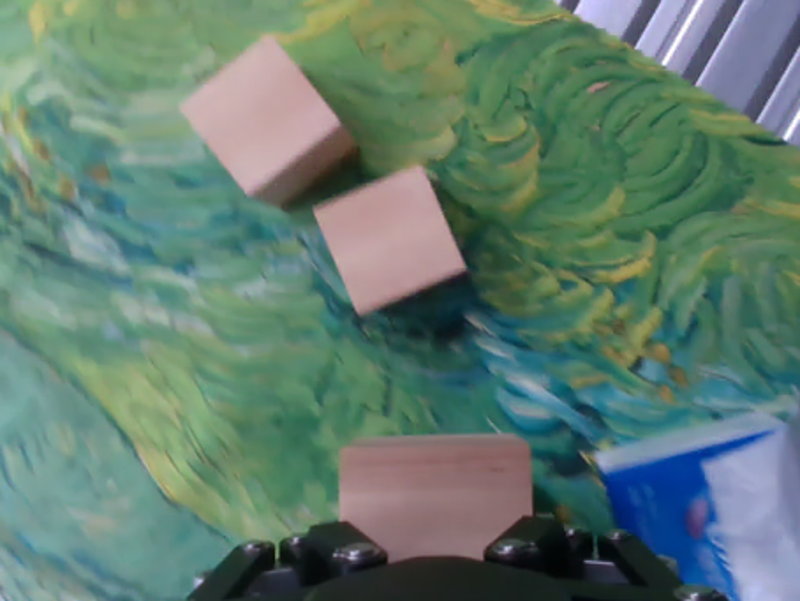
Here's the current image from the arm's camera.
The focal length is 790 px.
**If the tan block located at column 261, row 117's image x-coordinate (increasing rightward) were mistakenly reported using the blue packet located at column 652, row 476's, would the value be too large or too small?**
Too large.

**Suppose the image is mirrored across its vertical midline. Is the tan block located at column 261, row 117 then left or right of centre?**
Right.

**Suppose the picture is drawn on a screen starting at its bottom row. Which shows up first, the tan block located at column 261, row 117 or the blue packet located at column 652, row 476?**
The blue packet.

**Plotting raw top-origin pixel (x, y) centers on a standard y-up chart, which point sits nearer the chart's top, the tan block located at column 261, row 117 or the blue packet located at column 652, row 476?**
The blue packet.

